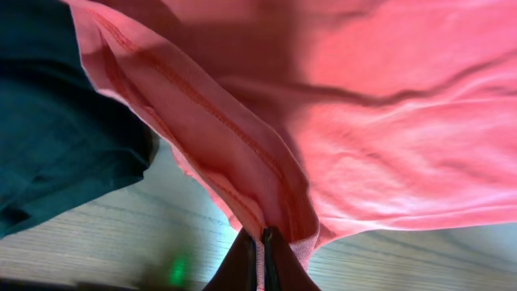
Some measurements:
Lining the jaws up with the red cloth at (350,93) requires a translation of two inches right and one inch up.
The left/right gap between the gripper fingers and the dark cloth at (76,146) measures five inches left.
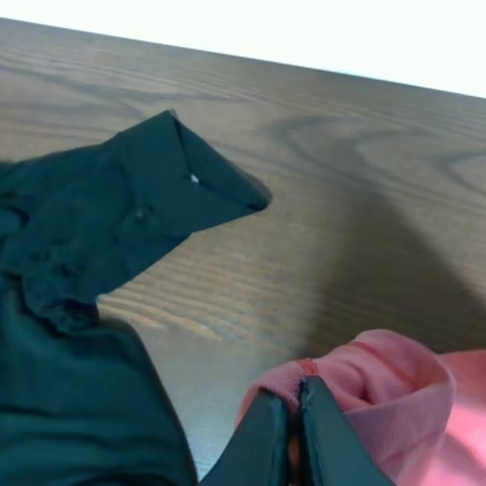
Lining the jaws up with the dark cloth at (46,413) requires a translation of ten inches left and ten inches down.
